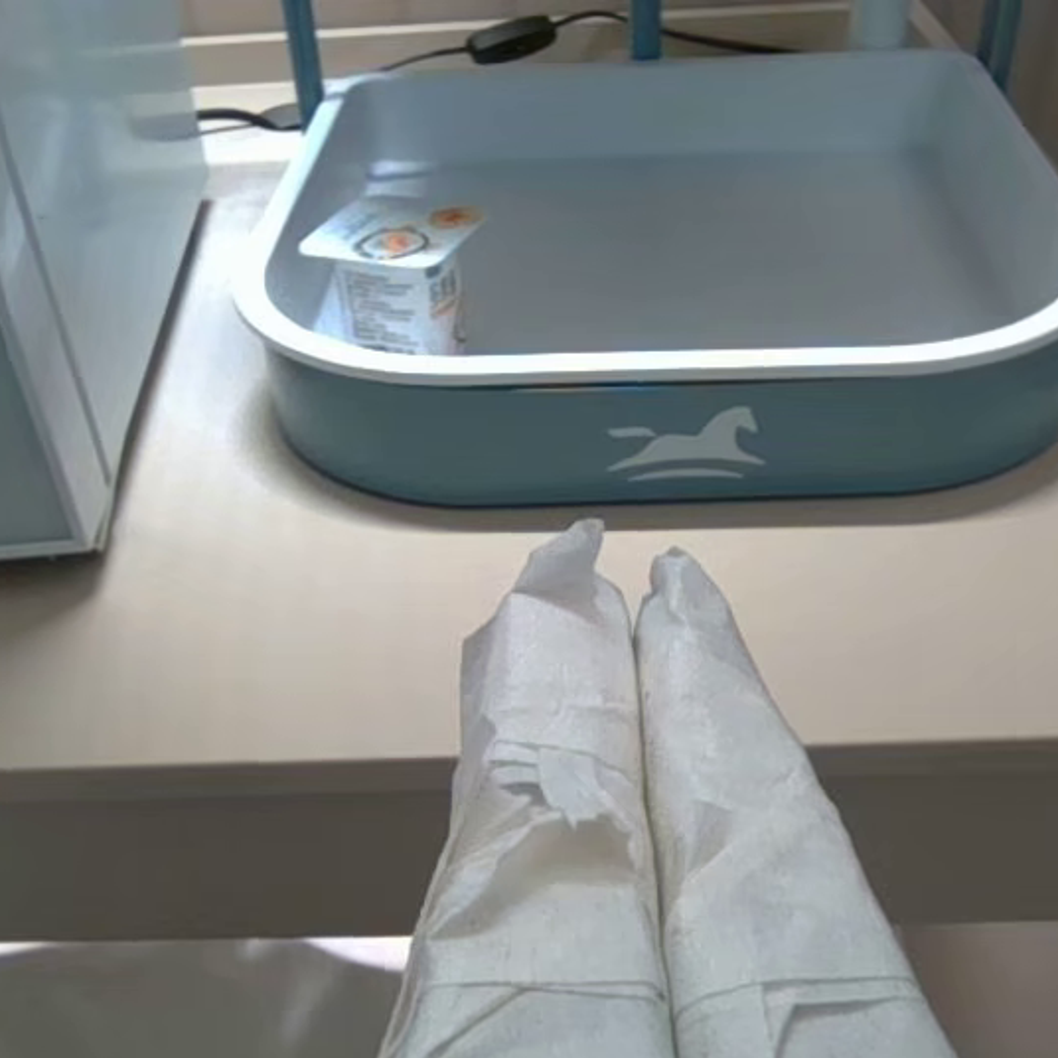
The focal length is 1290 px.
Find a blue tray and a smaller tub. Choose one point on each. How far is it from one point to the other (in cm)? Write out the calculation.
Blue tray: at (709, 423), depth ≈ 46.5 cm
Smaller tub: at (399, 279), depth ≈ 50.8 cm
Gap in the image plane ≈ 13.4 cm
Depth gap = 50.8 − 46.5 = 4.3 cm
Total distance = √(gap in the image plane² + depth gap²) = √(13.4² + 4.3²) = 14.1 cm
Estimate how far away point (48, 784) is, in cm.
41.0
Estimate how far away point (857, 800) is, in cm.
40.7
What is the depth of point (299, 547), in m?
0.482
